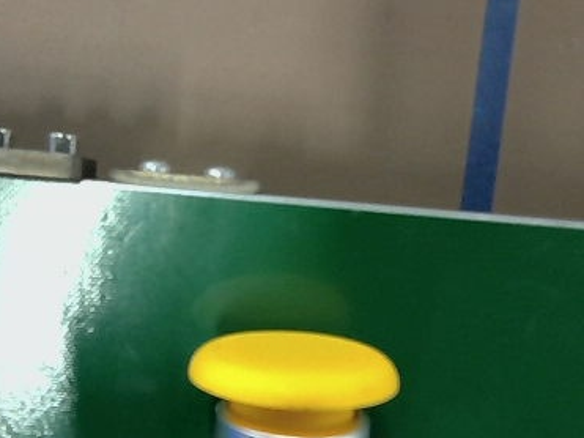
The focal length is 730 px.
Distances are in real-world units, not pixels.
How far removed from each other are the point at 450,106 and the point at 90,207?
0.415ft

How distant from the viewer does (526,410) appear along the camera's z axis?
168 millimetres

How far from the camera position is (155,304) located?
157 millimetres

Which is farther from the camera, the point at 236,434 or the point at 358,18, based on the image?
the point at 358,18

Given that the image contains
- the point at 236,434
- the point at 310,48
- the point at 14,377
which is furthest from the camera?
the point at 310,48

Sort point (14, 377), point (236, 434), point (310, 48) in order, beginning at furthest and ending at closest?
1. point (310, 48)
2. point (14, 377)
3. point (236, 434)

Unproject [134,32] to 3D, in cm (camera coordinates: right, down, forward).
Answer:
(-4.8, -5.7, 22.0)

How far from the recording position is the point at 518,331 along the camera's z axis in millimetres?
166

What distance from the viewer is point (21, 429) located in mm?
155

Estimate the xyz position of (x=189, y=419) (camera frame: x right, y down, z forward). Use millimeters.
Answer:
(-23, 44, 159)

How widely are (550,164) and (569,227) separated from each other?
0.08m

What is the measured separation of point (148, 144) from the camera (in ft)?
0.73

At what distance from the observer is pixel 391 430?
165 millimetres

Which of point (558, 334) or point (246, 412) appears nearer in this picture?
point (246, 412)

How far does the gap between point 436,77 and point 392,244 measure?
89mm

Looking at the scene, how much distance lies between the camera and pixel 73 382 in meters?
0.16

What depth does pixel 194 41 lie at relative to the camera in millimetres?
223

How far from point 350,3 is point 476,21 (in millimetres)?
40

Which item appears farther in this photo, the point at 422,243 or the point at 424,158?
the point at 424,158

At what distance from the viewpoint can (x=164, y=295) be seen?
6.17 inches

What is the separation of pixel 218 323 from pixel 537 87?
137 mm

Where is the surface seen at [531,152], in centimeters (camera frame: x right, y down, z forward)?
(7.5, -2.1, 23.8)

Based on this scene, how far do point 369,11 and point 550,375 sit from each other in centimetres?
12.1
